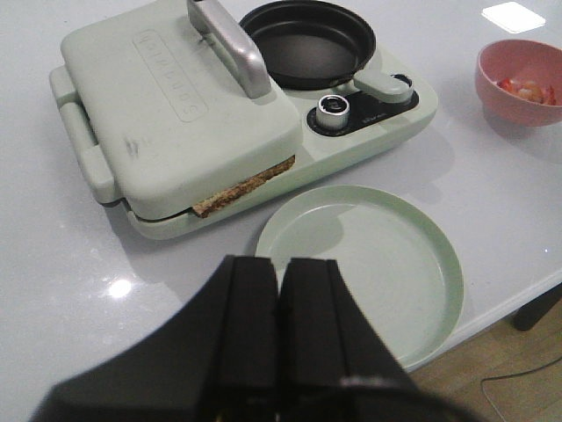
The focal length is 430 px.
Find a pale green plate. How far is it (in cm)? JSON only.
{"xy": [399, 264], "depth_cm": 40.5}
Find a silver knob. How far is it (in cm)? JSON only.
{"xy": [332, 110], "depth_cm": 42.9}
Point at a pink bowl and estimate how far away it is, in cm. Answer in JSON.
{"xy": [522, 61], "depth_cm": 56.2}
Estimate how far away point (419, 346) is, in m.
0.356
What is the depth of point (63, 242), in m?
0.418
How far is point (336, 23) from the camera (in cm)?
55.5
